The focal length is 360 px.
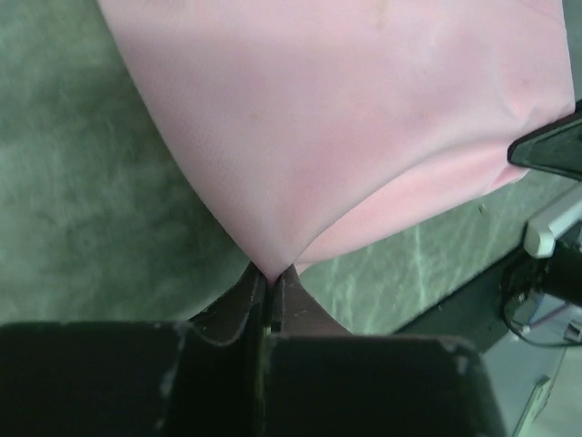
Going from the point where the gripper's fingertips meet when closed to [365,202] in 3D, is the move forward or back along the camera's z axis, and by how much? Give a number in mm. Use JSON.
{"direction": "forward", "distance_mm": 22}

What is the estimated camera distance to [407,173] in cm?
18.1

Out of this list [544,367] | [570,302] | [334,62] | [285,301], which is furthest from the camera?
[544,367]

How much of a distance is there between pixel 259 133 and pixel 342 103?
0.044m

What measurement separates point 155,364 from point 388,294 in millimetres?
246

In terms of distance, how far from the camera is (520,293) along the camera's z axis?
0.407 meters

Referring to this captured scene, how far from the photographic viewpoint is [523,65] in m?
0.219

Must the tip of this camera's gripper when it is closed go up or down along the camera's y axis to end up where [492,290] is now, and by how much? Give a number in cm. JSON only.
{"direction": "down", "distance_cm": 5.6}

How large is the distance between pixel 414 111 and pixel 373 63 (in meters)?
0.031

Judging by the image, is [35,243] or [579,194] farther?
[579,194]

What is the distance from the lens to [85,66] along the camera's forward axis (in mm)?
110

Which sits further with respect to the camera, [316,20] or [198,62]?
[316,20]

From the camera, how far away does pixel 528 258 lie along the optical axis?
390 millimetres

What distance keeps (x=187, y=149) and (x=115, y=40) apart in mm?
41

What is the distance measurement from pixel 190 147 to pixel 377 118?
0.089m

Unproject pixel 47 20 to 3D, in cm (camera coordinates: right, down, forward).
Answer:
(-7.0, -5.8, 10.2)

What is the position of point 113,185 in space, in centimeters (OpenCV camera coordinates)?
(-6.3, -1.3, 12.6)

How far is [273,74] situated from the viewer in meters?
0.142

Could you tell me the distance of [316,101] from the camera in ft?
0.506

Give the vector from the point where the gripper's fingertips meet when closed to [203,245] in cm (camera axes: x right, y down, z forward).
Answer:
(-3.2, -0.7, 0.6)

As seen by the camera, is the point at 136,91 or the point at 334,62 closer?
the point at 136,91

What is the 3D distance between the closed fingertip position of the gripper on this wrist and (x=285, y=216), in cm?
2.0

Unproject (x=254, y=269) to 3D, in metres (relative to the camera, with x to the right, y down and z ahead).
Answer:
(-0.012, 0.017, 0.125)

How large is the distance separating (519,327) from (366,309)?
33.8 cm

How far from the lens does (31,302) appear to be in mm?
122

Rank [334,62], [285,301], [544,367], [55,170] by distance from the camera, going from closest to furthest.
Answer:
[285,301], [55,170], [334,62], [544,367]

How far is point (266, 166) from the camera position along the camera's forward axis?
0.145 m
